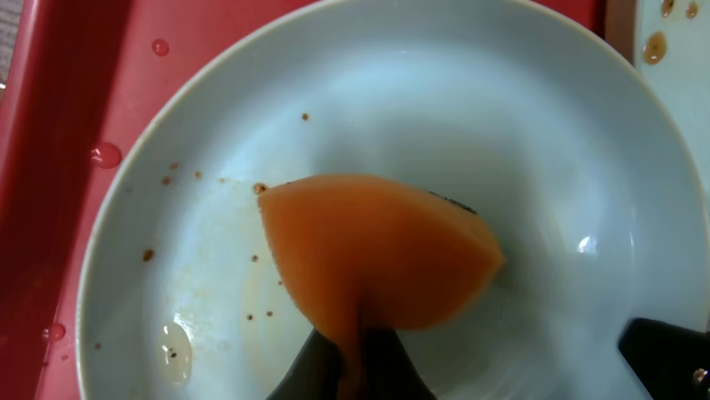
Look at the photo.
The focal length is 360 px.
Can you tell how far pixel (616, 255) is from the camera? 12.8cm
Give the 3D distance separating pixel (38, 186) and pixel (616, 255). 17.9cm
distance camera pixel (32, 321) 9.7cm
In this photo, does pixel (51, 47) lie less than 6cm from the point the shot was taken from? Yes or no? No
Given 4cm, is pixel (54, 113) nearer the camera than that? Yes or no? No
